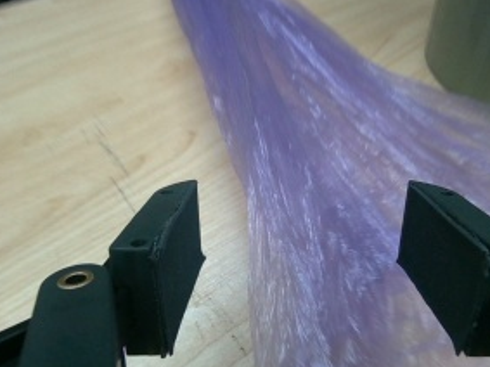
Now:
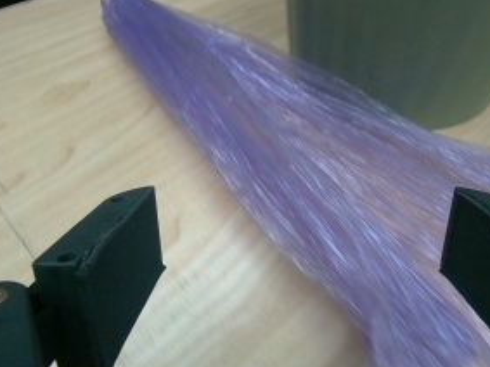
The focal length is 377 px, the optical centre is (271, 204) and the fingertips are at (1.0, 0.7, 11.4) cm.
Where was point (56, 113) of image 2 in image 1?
[173, 91]
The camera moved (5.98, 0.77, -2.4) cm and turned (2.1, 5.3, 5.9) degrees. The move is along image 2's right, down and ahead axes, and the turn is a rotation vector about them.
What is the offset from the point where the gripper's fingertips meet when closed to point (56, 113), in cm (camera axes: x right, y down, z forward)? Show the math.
Same point in image 1: (173, 91)
Lens distortion: small
With the camera's turn undone = (173, 91) rotated by (-2.1, -5.3, -5.9) degrees = (125, 115)
Disparity in x = 125 - 56 = 69 px
Pixels from centre = 125 - 271 = -146 px
Depth = (focal length * move right - pixels from centre * move ahead) / disparity = (377 * 5.98 - (-146) * (-2.4)) / 69 = (2254.46 - 350.4) / 69 = 1904.06 / 69 = 27.6 cm
Right of the camera: about -16.0 cm
Down from the camera: about -6.7 cm
From the fingertips = (right, down, depth) - fingertips = (-16.0, -6.7, 27.6) - (1.0, 0.7, 11.4) = (-17.0, -7.4, 16.2) cm
If I closed now, would that point be between the fingertips? no
